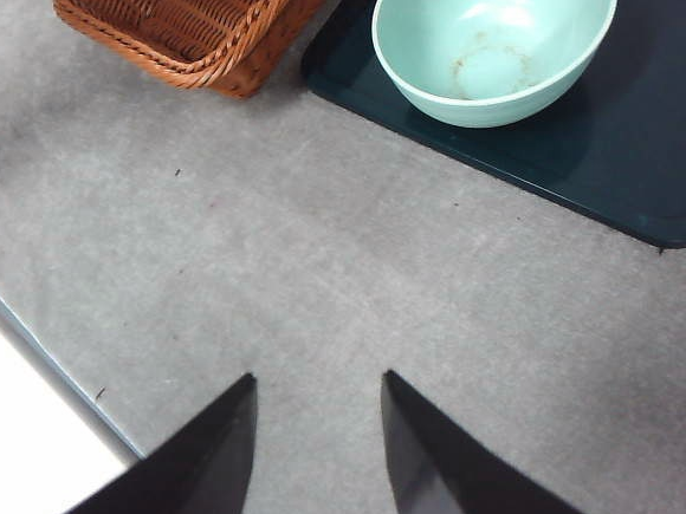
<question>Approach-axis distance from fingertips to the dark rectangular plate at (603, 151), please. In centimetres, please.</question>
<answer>18.5</answer>
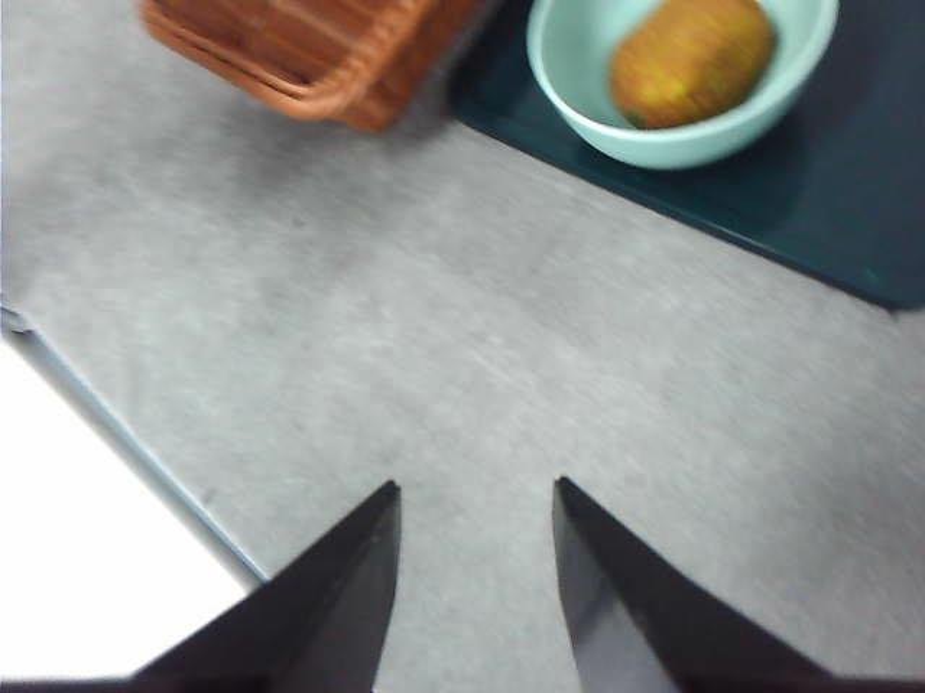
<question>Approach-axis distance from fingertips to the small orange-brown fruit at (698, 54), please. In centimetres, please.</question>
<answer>19.5</answer>
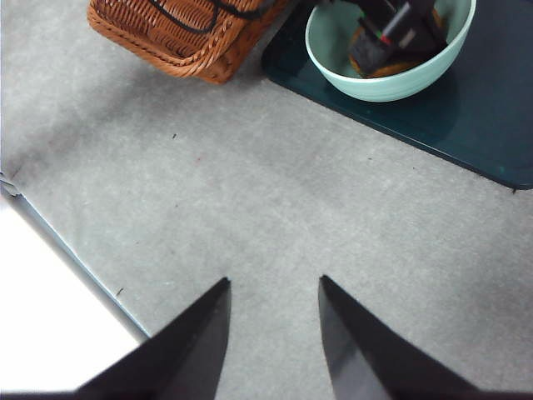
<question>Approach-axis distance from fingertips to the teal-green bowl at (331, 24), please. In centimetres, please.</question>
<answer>23.3</answer>
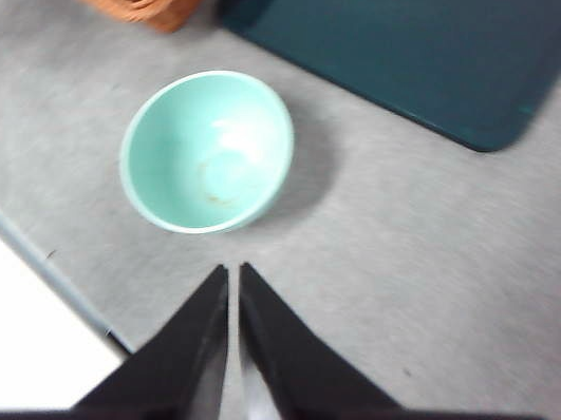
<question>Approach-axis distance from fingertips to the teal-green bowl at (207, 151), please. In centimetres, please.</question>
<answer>25.6</answer>
